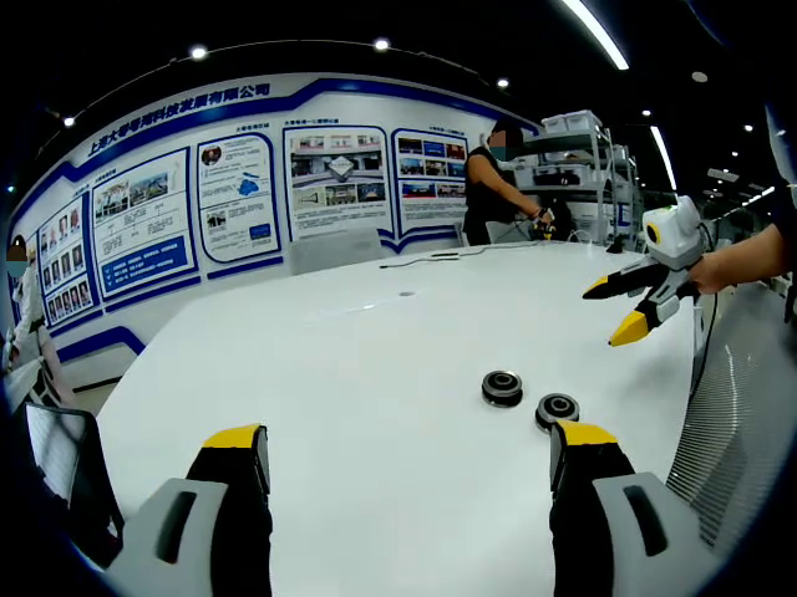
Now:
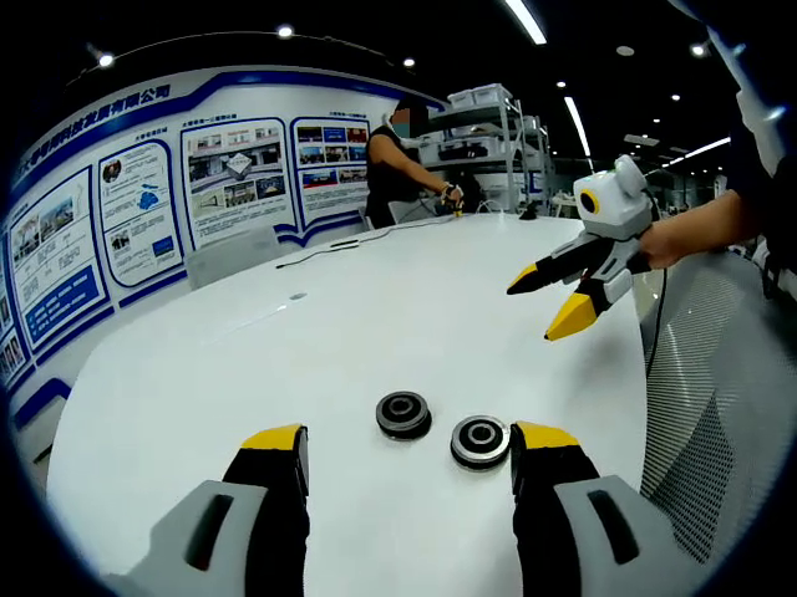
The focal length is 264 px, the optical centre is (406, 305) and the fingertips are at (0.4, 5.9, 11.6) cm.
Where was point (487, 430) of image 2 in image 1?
[564, 403]
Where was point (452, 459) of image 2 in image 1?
[536, 424]
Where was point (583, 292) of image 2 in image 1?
[640, 311]
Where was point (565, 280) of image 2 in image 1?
[630, 293]
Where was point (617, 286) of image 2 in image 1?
[666, 309]
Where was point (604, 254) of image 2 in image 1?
[661, 280]
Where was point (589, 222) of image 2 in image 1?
[652, 249]
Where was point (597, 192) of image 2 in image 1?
[659, 226]
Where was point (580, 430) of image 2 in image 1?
[621, 428]
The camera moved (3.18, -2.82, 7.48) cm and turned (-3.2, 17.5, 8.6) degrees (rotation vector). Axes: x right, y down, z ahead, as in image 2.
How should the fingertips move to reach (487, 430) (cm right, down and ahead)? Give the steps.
Match in image 1: (564, 403)
Lens distortion: large, but it has little effect on this depth
Without the rotation = (564, 403) rotated by (3.2, -17.5, -8.6) degrees = (477, 360)
Parallax in y = 360 - 430 = -70 px
Pixels from centre = 360 - 305 = 55 px
Depth = (focal length * move down - pixels from centre * move ahead) / parallax = (264 * (-2.82) - 55 * 7.48) / (-70) = (-744.48 - 411.4) / (-70) = -1155.88 / (-70) = 16.5 cm
Right of the camera: about 5.7 cm
Down from the camera: about 8.8 cm
From the fingertips = (right, down, depth) - fingertips = (5.7, 8.8, 16.5) - (0.4, 5.9, 11.6) = (5.3, 2.9, 4.9) cm
Between the fingers? no
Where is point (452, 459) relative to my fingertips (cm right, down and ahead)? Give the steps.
Match in image 1: (536, 424)
Lens distortion: large, but it has little effect on this depth
Without the rotation = (536, 424) rotated by (3.2, -17.5, -8.6) degrees = (458, 383)
Parallax in y = 383 - 459 = -76 px
Pixels from centre = 383 - 305 = 78 px
Depth = (focal length * move down - pixels from centre * move ahead) / parallax = (264 * (-2.82) - 78 * 7.48) / (-76) = (-744.48 - 583.44) / (-76) = -1327.92 / (-76) = 17.5 cm
Right of the camera: about 3.5 cm
Down from the camera: about 11.8 cm
From the fingertips = (right, down, depth) - fingertips = (3.5, 11.8, 17.5) - (0.4, 5.9, 11.6) = (3.1, 5.9, 5.9) cm
Between the fingers? no
